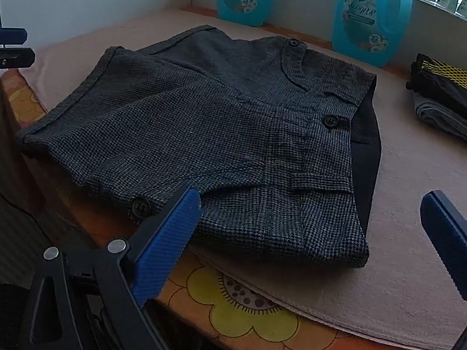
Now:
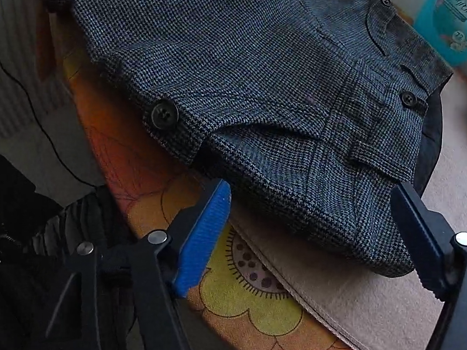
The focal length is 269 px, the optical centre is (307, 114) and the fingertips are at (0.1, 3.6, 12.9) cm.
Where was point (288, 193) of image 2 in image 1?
[241, 230]
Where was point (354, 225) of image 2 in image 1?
[301, 237]
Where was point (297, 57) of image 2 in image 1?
[227, 127]
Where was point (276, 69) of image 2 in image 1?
[213, 144]
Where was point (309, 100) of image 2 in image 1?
[245, 158]
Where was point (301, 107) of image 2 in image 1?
[240, 166]
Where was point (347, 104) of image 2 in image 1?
[276, 149]
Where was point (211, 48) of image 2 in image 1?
[159, 147]
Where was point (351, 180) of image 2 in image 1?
[297, 205]
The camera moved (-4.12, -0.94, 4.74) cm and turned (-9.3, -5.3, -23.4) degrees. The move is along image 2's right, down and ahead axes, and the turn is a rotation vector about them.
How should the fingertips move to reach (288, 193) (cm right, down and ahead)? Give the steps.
Same point in image 1: (241, 230)
Lens distortion: too large to triangulate
Depth by eye ≈ 13.0 cm
Right of the camera = (x - centre x) · depth / focal length = (288 - 307) · 13.0 / 269 = -0.9 cm
Down from the camera = (y - centre y) · depth / focal length = (193 - 114) · 13.0 / 269 = 3.8 cm
From the fingertips = (right, down, depth) - fingertips = (-0.9, 3.8, 13.0) - (0.1, 3.6, 12.9) = (-1.0, 0.2, 0.1) cm
Between the fingers? yes
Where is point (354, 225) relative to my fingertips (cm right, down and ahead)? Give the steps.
Same point in image 1: (301, 237)
Lens distortion: too large to triangulate
Depth by eye ≈ 13.6 cm
Right of the camera ≈ 2.5 cm
Down from the camera ≈ 6.1 cm
From the fingertips = (right, down, depth) - fingertips = (2.5, 6.1, 13.6) - (0.1, 3.6, 12.9) = (2.4, 2.5, 0.7) cm
Between the fingers? no
